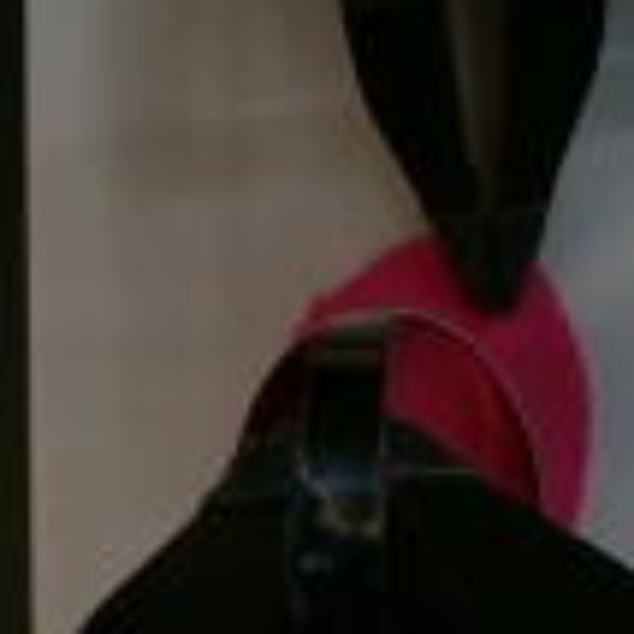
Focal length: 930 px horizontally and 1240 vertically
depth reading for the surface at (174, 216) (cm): 25
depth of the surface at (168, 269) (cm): 25
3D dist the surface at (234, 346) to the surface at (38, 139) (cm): 7
